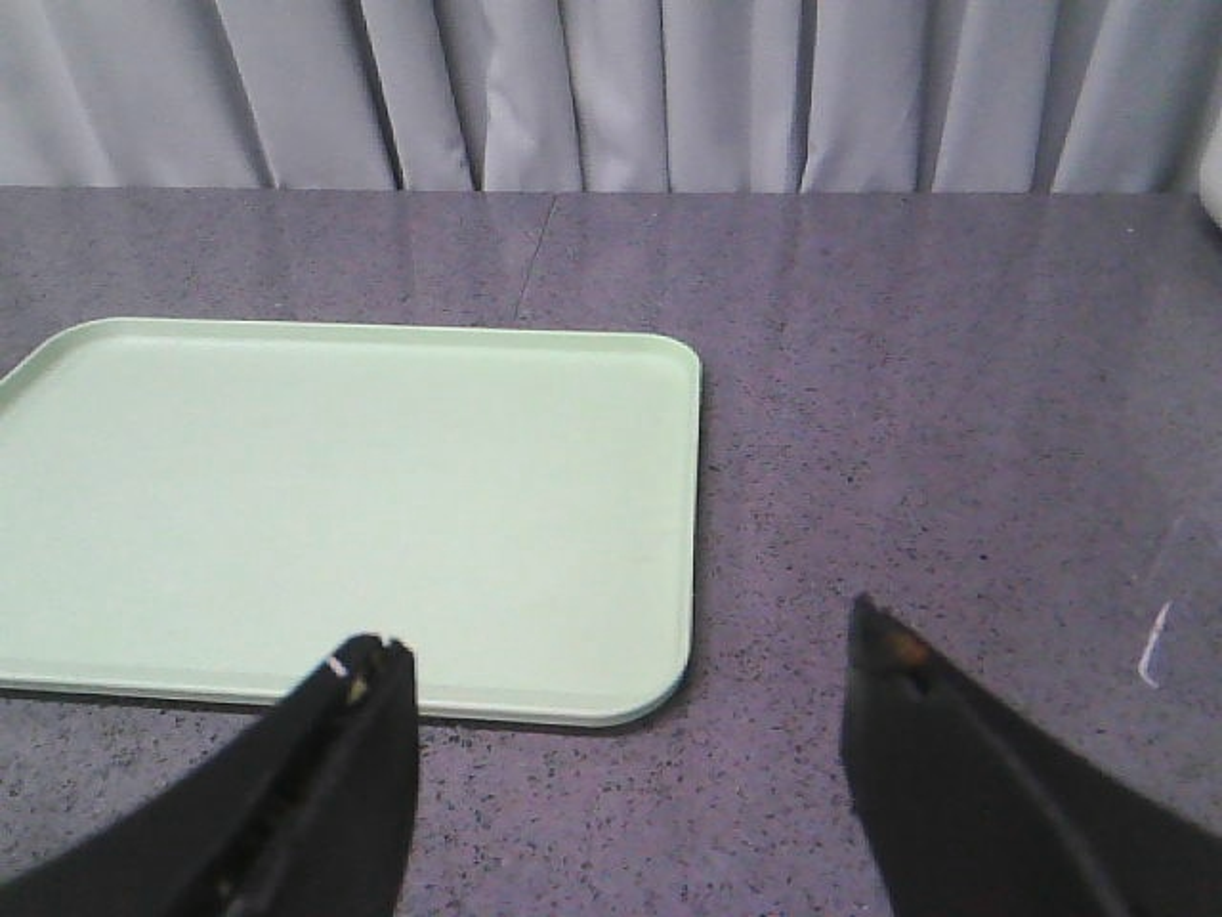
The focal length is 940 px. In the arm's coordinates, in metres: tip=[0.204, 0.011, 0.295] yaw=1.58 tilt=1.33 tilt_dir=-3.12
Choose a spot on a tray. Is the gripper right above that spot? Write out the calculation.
Tray: at (235, 495)
Spot straight below the gripper: below the image
Offset right in the image ≈ -0.188 m
Offset up in the image ≈ 0.271 m
Image right, in the arm's axes = (cos(yaw), sin(yaw)) = (cos(1.58), sin(1.58)) = (-0.009, 1.000)
Image up, in the arm's axes = (-sin(yaw), cos(yaw)) = (-1.000, -0.009)
Move = offset right × image right + offset up × image up = -0.188 × (-0.009, 1.000) + 0.271 × (-1.000, -0.009) = (-0.269, -0.190) m
Target = tip + move = (0.204, 0.011) + (-0.269, -0.190) = (-0.065, -0.179) m
Distance to move = √((-0.269)² + (-0.190)²) = 0.329 m
Lined up (within 0.02 m)? 0.329 ≥ 0.02, so no
